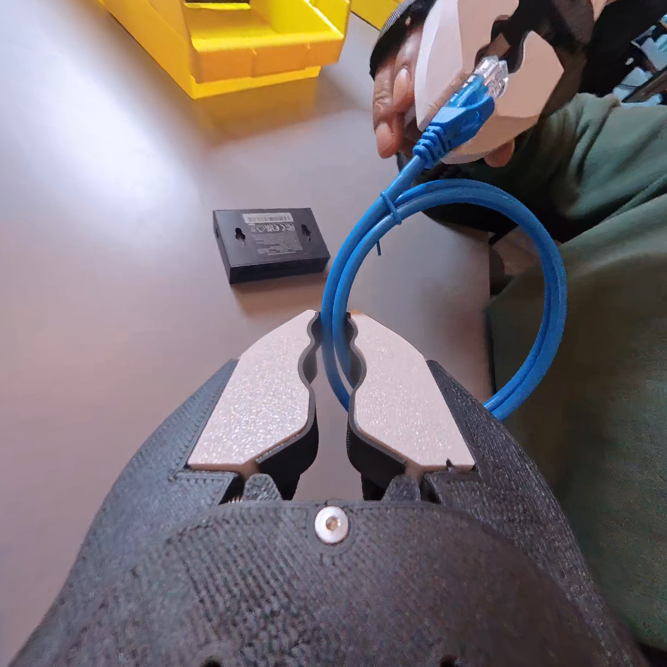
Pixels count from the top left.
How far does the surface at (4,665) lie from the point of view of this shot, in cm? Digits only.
11.9

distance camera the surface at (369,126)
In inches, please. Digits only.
14.8

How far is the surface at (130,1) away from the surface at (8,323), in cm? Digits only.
30.1

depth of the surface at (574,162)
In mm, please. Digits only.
316

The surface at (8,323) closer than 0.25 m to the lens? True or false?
True.

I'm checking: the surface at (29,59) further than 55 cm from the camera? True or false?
False.

